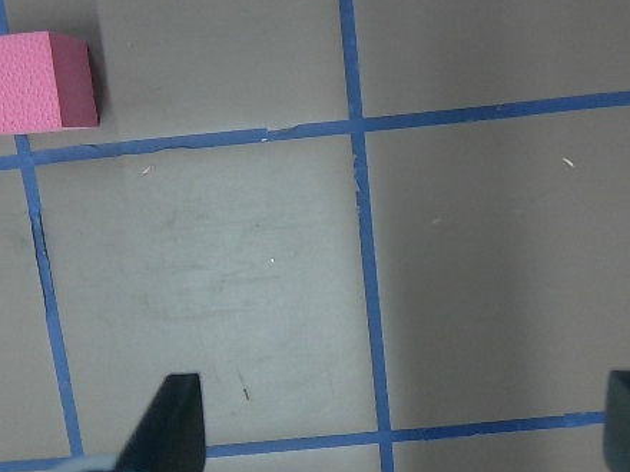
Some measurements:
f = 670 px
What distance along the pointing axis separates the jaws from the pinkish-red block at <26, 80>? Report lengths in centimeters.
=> 26.6 cm
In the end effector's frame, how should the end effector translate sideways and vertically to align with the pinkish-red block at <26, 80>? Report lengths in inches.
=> 8.6 in left; 2.8 in up
